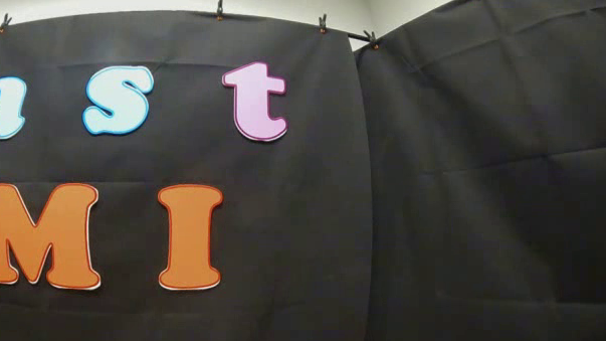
The extra depth of pixel <76, 12> over pixel <36, 210> is 20 cm.
Pixel <266, 335> is at a depth of 76 cm.
A string stretched from pixel <19, 308> to pixel <76, 12> would measure 110 cm.
Comparing how far pixel <154, 312> and pixel <339, 233> are from the camera, the nearer is pixel <154, 312>.
The distance separating pixel <36, 210> and pixel <266, 335> is roughly 72 cm.
The depth of pixel <456, 260> is 73 cm.
